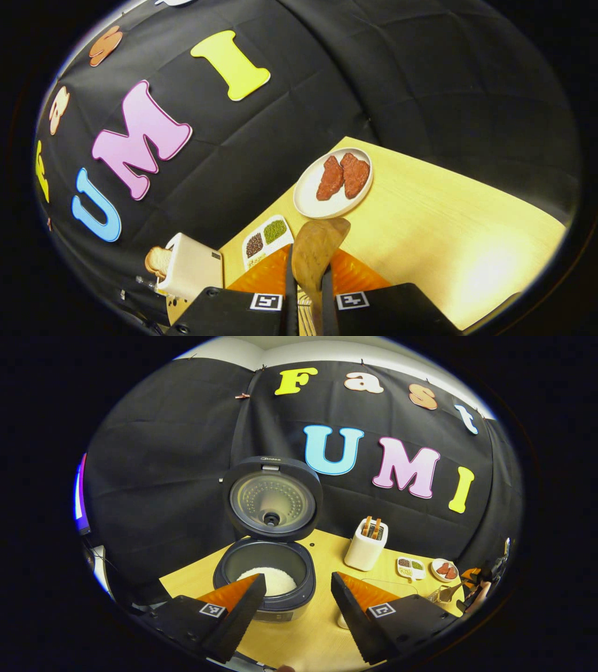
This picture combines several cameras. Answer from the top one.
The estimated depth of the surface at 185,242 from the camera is three hundred ninety-six millimetres.
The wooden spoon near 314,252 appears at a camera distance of one hundred two millimetres.
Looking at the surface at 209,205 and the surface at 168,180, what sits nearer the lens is the surface at 168,180.
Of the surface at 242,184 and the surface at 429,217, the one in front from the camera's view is the surface at 429,217.
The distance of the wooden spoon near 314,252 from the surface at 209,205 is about five hundred eighty-four millimetres.
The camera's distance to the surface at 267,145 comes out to six hundred twenty-eight millimetres.
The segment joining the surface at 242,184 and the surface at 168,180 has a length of two hundred sixty-seven millimetres.
